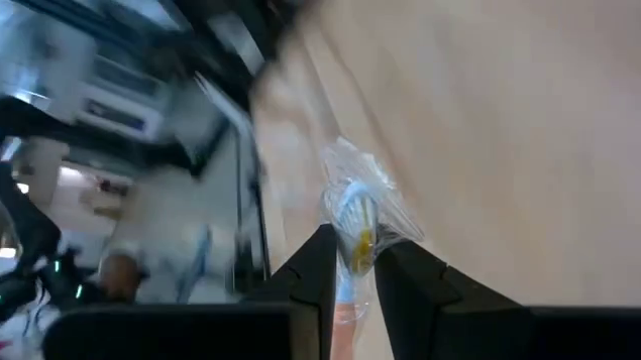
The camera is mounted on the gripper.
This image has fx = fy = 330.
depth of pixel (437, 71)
0.286m
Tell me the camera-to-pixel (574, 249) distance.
0.171m
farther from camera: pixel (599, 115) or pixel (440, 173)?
Pixel (440, 173)
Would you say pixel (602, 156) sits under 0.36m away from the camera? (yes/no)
Yes
